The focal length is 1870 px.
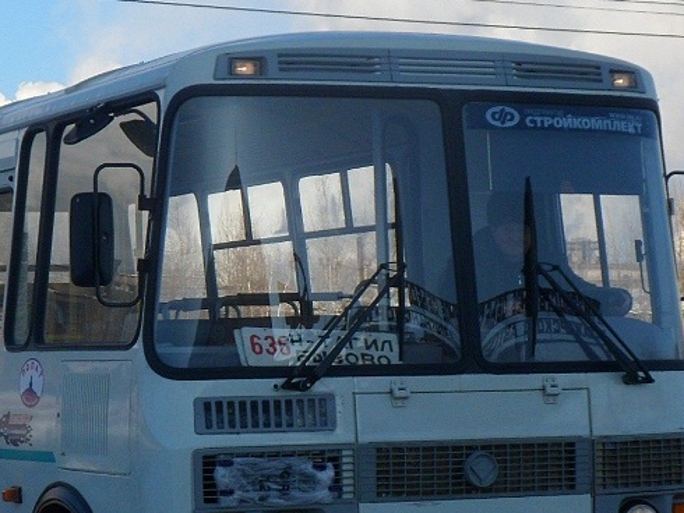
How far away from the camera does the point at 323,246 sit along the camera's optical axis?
7.66 meters

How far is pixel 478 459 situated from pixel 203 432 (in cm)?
115

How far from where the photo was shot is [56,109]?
342 inches

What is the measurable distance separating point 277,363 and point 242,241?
20.4 inches

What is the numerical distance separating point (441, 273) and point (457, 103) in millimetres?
748

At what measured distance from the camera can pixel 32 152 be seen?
29.2 ft

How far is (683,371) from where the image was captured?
8.13 m

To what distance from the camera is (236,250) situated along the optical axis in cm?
751

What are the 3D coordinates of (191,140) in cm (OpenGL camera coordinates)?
(-61, 47, -757)

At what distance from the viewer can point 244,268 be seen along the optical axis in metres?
7.51

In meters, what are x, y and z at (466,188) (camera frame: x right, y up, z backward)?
(0.52, 0.28, -7.82)

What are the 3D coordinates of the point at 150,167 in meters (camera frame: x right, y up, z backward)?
(-0.79, 0.36, -7.65)

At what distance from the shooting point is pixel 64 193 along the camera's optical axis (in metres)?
8.50

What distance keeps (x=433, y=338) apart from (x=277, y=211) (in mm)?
831

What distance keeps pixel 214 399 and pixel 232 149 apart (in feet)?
3.45

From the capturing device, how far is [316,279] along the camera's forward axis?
757 cm

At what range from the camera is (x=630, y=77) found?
27.7ft

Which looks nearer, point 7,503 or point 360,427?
point 360,427

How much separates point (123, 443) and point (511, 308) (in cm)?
171
